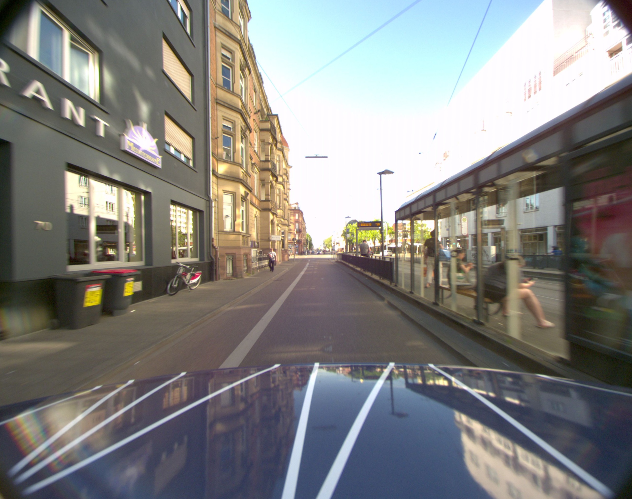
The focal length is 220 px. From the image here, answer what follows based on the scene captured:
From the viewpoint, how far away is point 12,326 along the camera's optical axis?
3.81 m

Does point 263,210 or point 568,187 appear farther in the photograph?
point 263,210

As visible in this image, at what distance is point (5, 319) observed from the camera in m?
3.78

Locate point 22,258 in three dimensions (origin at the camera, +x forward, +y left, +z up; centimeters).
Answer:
(391, 520, -12)

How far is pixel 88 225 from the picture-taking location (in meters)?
5.34

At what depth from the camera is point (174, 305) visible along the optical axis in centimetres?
669

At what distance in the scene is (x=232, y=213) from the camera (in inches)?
488

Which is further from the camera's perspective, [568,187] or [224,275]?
[224,275]

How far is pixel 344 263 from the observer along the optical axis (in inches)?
838

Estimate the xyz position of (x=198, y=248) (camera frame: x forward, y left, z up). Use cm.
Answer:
(1025, 549, 16)

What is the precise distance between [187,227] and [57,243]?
5016 mm

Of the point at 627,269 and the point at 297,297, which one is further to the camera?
the point at 297,297

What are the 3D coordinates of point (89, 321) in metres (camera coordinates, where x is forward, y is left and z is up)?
(4.37, 4.49, -1.36)

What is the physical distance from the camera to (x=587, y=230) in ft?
6.68

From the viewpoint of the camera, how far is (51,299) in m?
4.11

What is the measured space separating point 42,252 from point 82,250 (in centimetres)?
108

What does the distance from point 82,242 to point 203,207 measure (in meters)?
5.43

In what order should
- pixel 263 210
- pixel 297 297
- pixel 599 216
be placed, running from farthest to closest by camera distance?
pixel 263 210
pixel 297 297
pixel 599 216

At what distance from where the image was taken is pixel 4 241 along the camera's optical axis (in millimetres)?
3724

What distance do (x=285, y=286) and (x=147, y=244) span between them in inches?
228

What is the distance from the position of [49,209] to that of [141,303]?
326cm

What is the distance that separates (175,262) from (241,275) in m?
3.21

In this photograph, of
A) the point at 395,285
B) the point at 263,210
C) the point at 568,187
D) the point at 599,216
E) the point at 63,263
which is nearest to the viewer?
the point at 599,216
